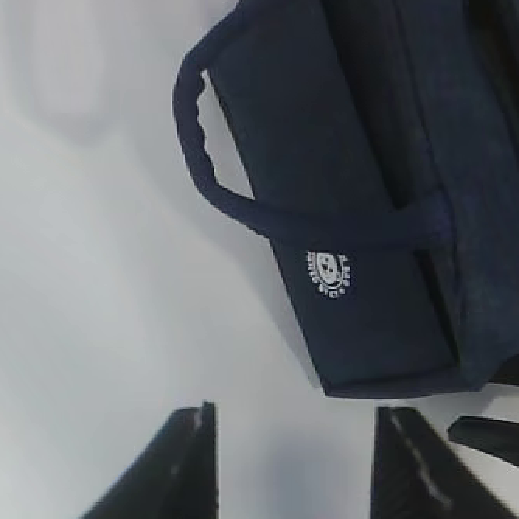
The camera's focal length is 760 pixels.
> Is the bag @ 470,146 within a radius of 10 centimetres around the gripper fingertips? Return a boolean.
false
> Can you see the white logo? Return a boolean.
true
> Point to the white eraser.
not found
